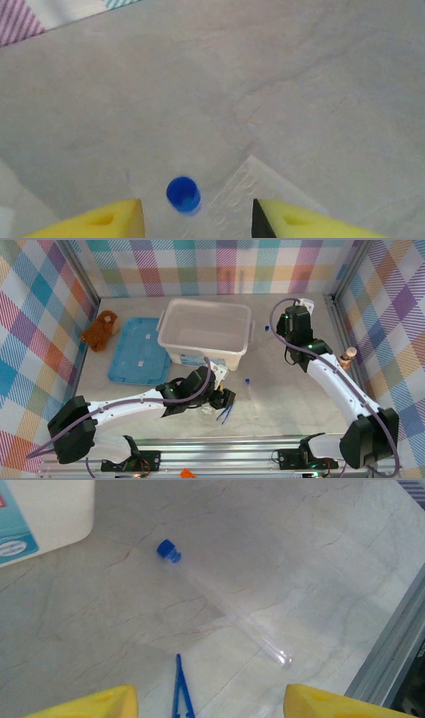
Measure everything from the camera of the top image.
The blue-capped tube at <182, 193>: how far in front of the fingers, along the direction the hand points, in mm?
Around 80 millimeters to go.
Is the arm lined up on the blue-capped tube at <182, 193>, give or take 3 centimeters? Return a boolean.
False
